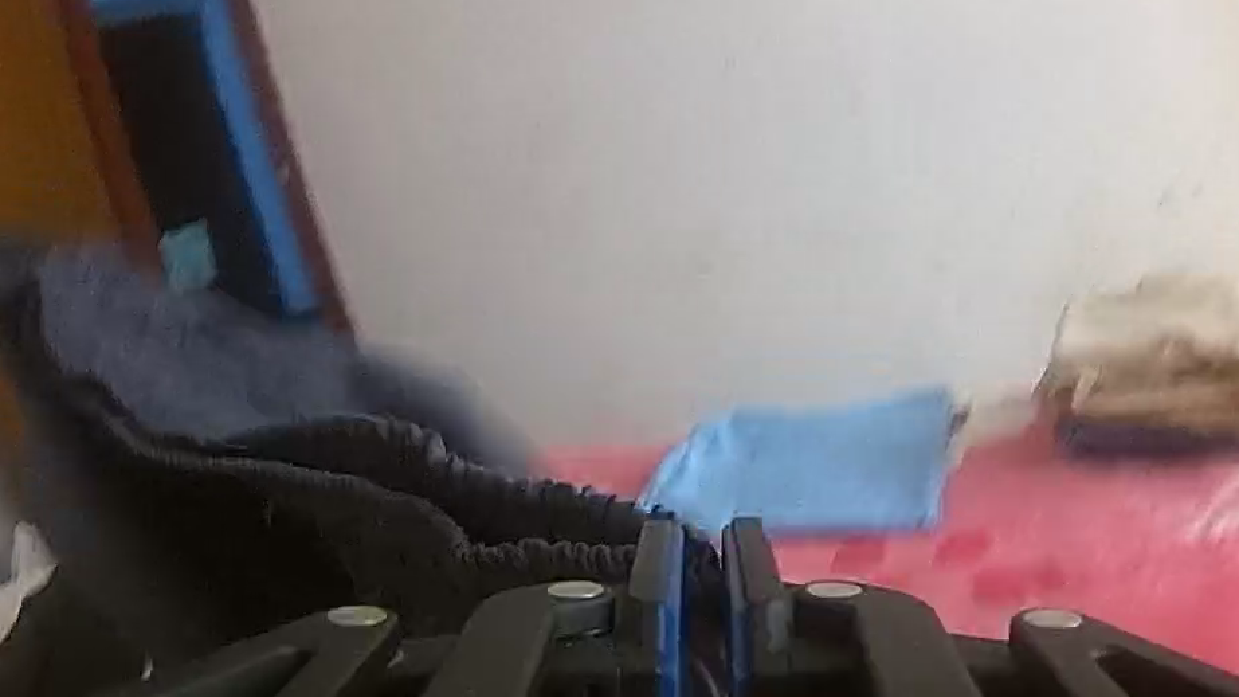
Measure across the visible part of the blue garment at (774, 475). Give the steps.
Real size ~ 29.1 cm
Edge pixels: (646, 490), (948, 456)
Size in pixels = sqrt((948 - 646)**2 + (490 - 456)**2) = 304 px
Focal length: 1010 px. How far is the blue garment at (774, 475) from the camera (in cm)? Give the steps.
Distance = focal length * real size / size in pixels = 1010 * 29.1 / 304 = 96.7 cm
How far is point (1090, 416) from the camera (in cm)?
74.9
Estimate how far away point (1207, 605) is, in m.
0.591
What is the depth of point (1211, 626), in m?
0.571
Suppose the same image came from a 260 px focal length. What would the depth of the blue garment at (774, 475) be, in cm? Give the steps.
Distance = focal length * real size / size in pixels = 260 * 29.1 / 304 = 24.9 cm
